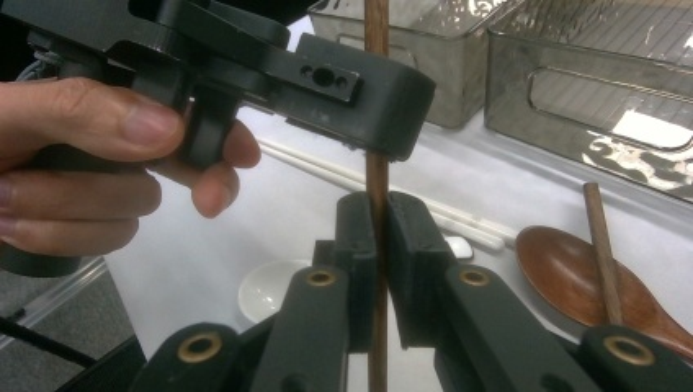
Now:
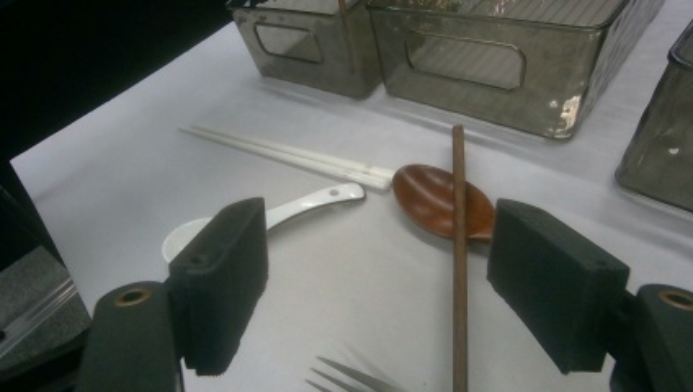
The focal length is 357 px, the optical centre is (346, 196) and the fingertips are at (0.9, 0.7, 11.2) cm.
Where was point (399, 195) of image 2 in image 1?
[525, 262]
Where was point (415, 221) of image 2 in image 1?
[544, 296]
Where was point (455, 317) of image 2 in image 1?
out of view
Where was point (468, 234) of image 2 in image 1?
[630, 330]
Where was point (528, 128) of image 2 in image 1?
[678, 193]
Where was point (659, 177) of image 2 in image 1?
out of view
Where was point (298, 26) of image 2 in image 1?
[395, 44]
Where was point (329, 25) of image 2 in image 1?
[438, 48]
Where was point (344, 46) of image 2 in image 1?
[450, 72]
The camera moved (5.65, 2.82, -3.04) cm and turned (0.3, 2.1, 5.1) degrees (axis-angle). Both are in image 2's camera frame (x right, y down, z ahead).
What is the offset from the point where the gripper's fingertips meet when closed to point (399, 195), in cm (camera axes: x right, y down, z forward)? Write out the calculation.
In image 1: (525, 262)
Lens distortion: small
Without the rotation = (525, 262) rotated by (-0.3, -2.1, -5.1) degrees = (514, 247)
Shift in x = 514 − 399 = 115 px
Pixels from centre = 514 − 346 = 168 px
Depth = (focal length × move right − pixels from centre × move ahead) ÷ shift = (357 × 5.65 − 168 × (-3.04)) ÷ 115 = (2017.05 − (-510.72)) ÷ 115 = 2527.77 ÷ 115 = 22.0 cm
Right of the camera = (x − centre x) × depth ÷ focal length = (399 − 346) × 22.0 ÷ 357 = 3.3 cm
Down from the camera = (y − centre y) × depth ÷ focal length = (195 − 196) × 22.0 ÷ 357 = -0.1 cm
From the fingertips = (right, down, depth) − fingertips = (3.3, -0.1, 22.0) − (0.9, 0.7, 11.2) = (2.4, -0.8, 10.8) cm
Would closing now pinch that exact spot? no
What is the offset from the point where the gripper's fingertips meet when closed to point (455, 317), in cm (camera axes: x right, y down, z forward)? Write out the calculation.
In image 1: out of view, so can't triangulate
Depth ≈ 16.7 cm
Right of the camera = (x − centre x) × depth ÷ focal length = (455 − 346) × 16.7 ÷ 357 = 5.1 cm
Down from the camera = (y − centre y) × depth ÷ focal length = (317 − 196) × 16.7 ÷ 357 = 5.7 cm
From the fingertips = (right, down, depth) − fingertips = (5.1, 5.7, 16.7) − (0.9, 0.7, 11.2) = (4.2, 5.0, 5.5) cm
Would closing now pinch that exact spot? no
